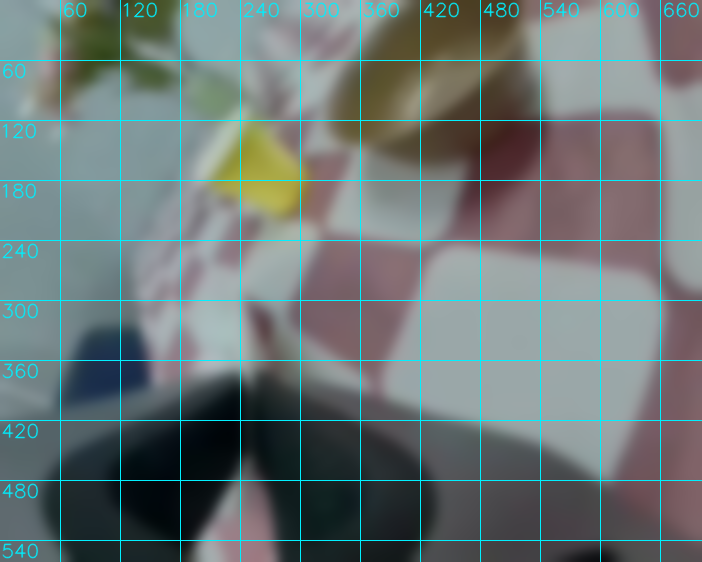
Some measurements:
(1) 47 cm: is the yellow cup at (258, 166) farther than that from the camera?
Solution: Nope.
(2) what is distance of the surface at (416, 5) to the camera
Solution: 15.5 cm.
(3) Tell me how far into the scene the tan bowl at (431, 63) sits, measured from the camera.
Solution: 17.9 cm.
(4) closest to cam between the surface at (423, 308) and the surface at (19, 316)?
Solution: The surface at (423, 308).
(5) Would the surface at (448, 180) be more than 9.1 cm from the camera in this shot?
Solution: Yep.
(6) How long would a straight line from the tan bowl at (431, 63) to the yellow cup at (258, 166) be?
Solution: 13.9 cm.
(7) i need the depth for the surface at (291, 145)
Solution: 31.8 cm.
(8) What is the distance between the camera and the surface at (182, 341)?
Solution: 31.1 cm.
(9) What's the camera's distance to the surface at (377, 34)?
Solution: 17.2 cm.
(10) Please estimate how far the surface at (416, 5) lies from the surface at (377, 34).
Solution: 3.1 cm.
